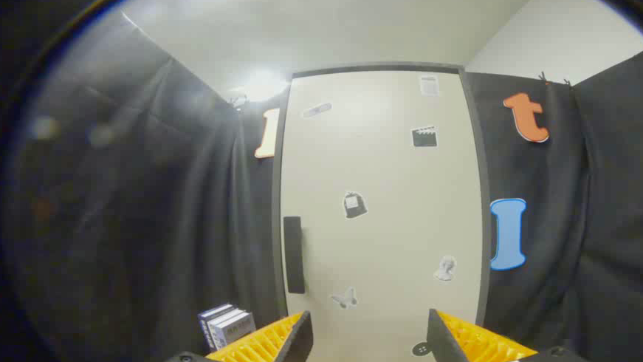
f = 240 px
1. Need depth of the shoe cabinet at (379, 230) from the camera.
About 0.335 m
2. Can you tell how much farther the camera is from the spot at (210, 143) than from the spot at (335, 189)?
About 0.633 m
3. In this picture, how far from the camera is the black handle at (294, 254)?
About 0.341 m
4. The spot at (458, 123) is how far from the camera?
About 0.341 m
